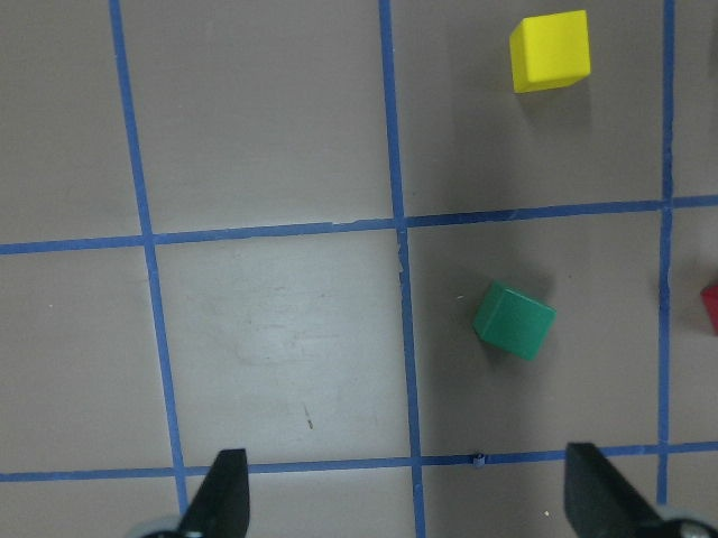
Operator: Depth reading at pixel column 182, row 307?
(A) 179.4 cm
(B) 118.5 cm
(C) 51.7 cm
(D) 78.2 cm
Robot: (C)
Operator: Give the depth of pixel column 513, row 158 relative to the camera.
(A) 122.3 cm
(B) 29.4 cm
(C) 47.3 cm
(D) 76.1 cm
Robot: (C)
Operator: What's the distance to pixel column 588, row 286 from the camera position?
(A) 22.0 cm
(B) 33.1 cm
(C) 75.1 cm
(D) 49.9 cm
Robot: (D)
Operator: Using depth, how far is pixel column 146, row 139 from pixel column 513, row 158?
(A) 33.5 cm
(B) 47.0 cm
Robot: (A)
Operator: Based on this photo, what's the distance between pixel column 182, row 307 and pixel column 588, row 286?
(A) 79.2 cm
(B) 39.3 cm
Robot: (B)
